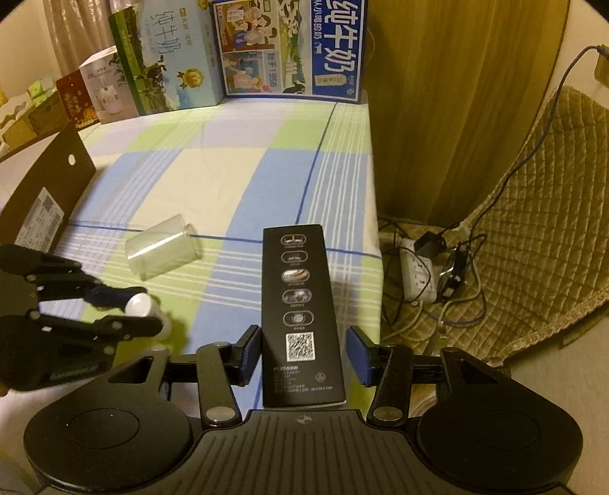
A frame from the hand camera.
Prompt: Could you tell me how far apart the spot at pixel (233, 106) and the spot at pixel (395, 308) really are in inches?
Response: 21.0 in.

Prompt: How far is the spot at pixel (390, 153) away from the spot at pixel (329, 145) in inches?
Response: 13.5 in.

Prompt: The spot at pixel (478, 125) and the spot at pixel (449, 376): which of them is farther from the lens?
Response: The spot at pixel (478, 125).

Prompt: Which is nearest the camera out of the spot at pixel (414, 462) and the spot at pixel (395, 308)?
Response: The spot at pixel (414, 462).

Prompt: From the camera's point of view, which is nearer: the spot at pixel (329, 145) or the spot at pixel (390, 153)?
Response: The spot at pixel (329, 145).

Prompt: What's the length of the vector from the spot at pixel (449, 376) to the spot at pixel (478, 125) in inches?
Response: 28.2 in.

Prompt: Depth reading at the spot at pixel (233, 106) in inches?
Response: 19.1 in.

